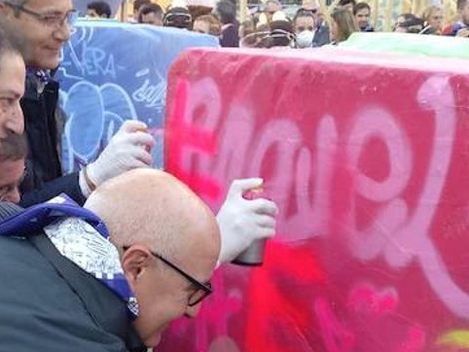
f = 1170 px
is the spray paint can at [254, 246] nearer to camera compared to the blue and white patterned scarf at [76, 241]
no
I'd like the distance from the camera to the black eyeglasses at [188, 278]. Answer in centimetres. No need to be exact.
Close to 173cm.
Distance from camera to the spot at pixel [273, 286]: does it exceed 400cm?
no
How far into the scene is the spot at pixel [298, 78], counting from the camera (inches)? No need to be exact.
The depth is 78in.
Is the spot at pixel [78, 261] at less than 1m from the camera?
no
